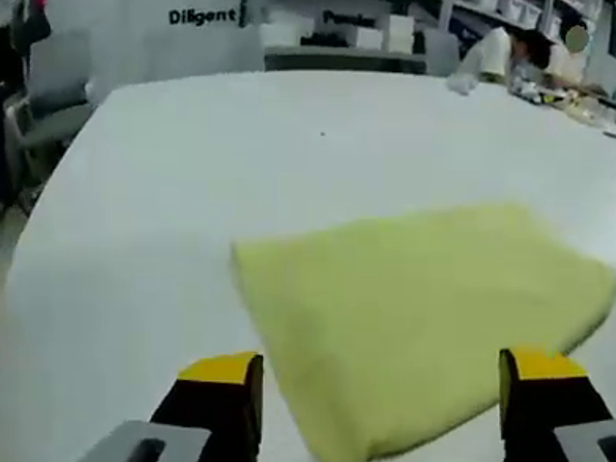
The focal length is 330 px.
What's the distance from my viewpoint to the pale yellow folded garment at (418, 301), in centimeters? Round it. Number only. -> 27
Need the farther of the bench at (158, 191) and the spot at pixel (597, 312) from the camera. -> bench at (158, 191)
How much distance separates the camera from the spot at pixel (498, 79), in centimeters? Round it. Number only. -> 152
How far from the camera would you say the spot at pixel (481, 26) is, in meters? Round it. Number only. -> 2.80
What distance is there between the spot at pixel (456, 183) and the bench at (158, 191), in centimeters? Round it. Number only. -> 41
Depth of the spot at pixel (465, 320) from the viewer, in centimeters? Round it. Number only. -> 25
